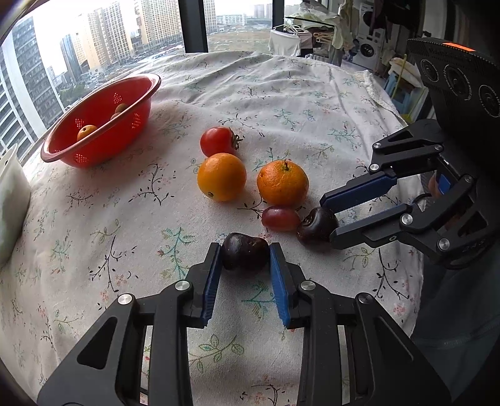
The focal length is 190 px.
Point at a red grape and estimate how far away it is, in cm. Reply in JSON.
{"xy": [280, 218], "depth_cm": 14.8}
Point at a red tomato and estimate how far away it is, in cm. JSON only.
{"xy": [217, 141], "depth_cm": 18.8}
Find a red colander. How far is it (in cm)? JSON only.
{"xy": [99, 121], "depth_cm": 27.4}
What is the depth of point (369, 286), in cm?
12.3
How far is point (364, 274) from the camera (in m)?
0.130
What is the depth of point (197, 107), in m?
0.266
